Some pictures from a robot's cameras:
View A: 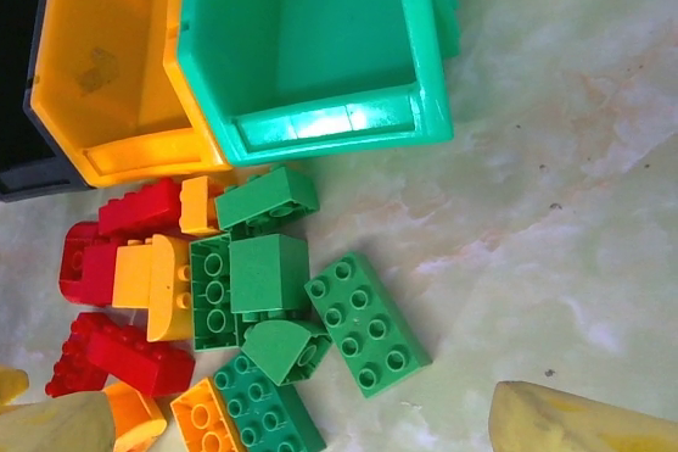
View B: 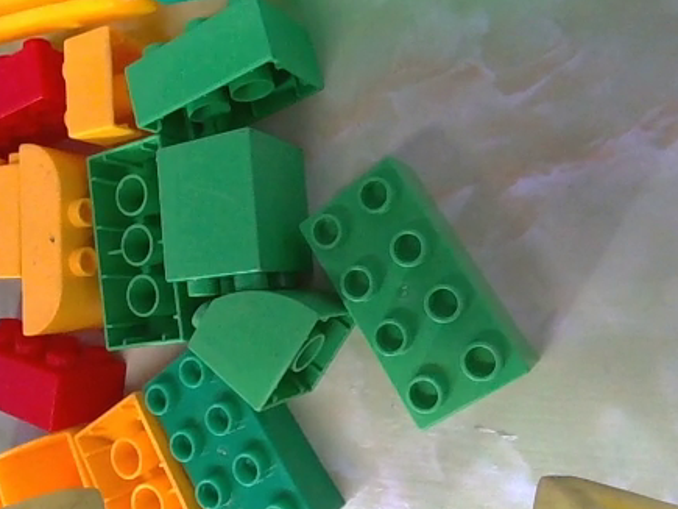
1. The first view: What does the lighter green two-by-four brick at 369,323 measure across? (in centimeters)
3.5
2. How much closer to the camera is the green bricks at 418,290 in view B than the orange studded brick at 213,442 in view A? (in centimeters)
10.7
